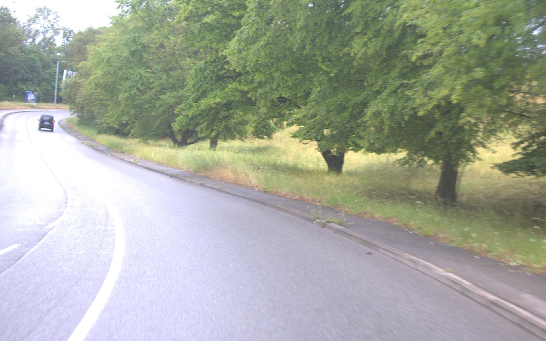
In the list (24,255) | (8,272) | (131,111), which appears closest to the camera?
(8,272)

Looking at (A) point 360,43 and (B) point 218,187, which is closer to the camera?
(A) point 360,43

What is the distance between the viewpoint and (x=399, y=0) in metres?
22.5

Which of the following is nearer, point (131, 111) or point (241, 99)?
point (241, 99)

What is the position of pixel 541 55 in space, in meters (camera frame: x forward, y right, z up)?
(14.29, 3.97, 1.62)

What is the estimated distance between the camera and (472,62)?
13.8 metres

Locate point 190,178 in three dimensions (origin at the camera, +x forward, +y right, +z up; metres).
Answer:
(36.44, -3.03, -0.41)

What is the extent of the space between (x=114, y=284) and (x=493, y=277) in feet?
14.3

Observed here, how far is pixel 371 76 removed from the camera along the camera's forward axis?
2491cm

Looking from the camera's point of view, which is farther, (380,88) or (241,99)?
(241,99)

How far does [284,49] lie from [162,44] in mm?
43766

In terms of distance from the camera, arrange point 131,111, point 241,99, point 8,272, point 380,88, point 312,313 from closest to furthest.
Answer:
point 312,313, point 8,272, point 380,88, point 241,99, point 131,111

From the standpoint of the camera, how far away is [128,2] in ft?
229

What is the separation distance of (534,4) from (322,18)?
37.1 ft

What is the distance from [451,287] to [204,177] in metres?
24.8

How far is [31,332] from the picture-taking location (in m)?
8.13

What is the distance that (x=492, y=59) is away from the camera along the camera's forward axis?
45.8ft

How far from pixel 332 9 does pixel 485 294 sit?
15669mm

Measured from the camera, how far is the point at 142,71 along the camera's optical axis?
68.7m

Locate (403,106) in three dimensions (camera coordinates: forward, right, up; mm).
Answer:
(21835, 2974, 1349)

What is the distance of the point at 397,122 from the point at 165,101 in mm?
46520

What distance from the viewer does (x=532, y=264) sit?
12.3 meters

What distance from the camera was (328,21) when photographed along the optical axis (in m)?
24.5
